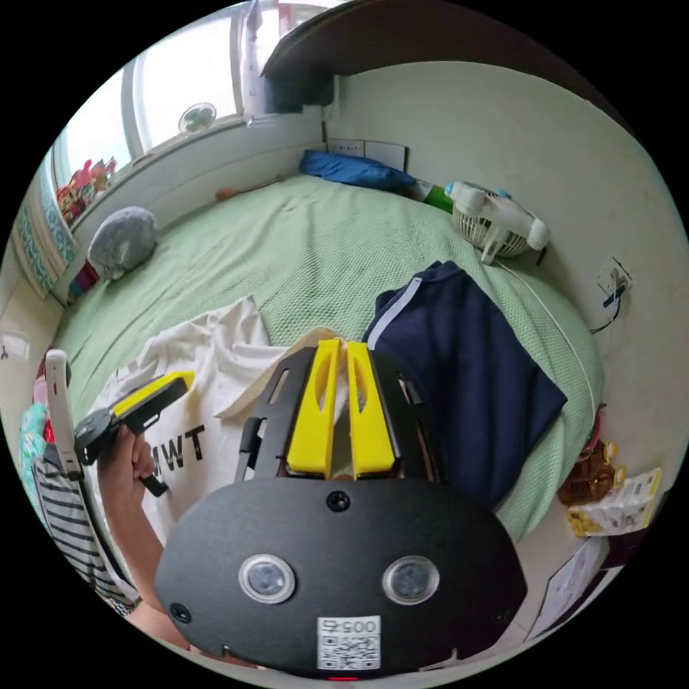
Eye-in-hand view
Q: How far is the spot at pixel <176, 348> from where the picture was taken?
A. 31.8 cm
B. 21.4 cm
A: A. 31.8 cm
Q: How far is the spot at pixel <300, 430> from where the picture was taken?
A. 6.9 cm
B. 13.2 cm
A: A. 6.9 cm
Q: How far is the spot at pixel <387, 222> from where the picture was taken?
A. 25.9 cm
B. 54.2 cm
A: B. 54.2 cm
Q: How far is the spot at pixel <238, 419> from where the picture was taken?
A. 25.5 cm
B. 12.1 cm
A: A. 25.5 cm
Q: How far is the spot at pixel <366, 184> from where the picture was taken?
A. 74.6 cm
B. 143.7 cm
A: A. 74.6 cm
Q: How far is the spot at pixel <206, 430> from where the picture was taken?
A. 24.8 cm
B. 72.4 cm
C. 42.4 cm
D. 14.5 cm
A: A. 24.8 cm
